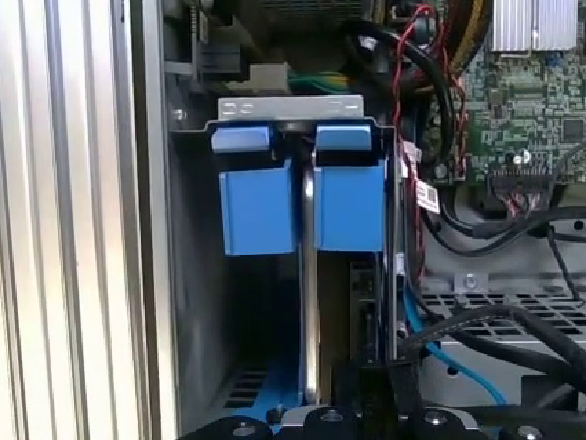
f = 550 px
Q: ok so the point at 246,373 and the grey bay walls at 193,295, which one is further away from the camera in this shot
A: the point at 246,373
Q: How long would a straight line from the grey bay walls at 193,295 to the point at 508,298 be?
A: 185 millimeters
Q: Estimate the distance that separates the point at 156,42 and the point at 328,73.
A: 101 millimeters
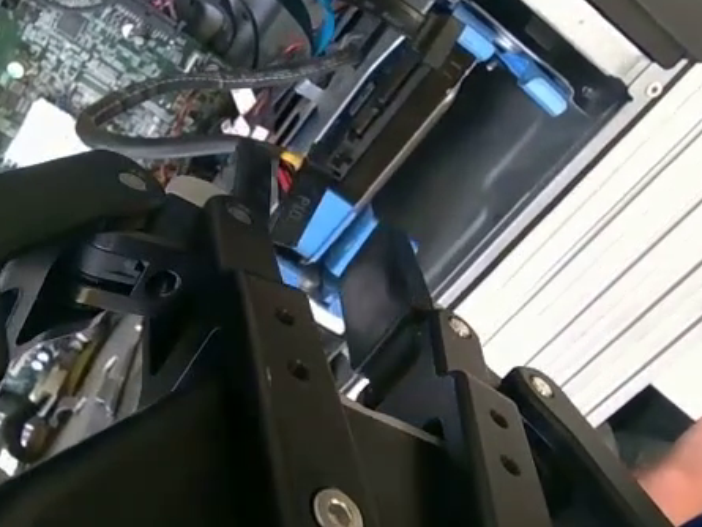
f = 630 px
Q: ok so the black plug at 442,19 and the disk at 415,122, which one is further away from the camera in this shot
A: the disk
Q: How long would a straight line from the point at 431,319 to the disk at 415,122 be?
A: 105 millimeters
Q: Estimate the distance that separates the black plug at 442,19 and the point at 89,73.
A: 222 millimeters
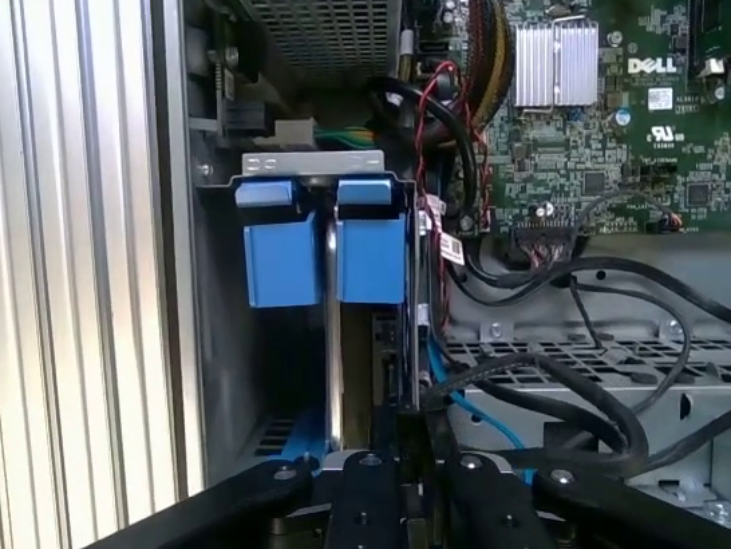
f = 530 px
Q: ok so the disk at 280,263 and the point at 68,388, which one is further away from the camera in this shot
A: the point at 68,388
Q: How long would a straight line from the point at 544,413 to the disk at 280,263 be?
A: 121 millimeters
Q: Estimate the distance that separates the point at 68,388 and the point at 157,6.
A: 268 millimeters
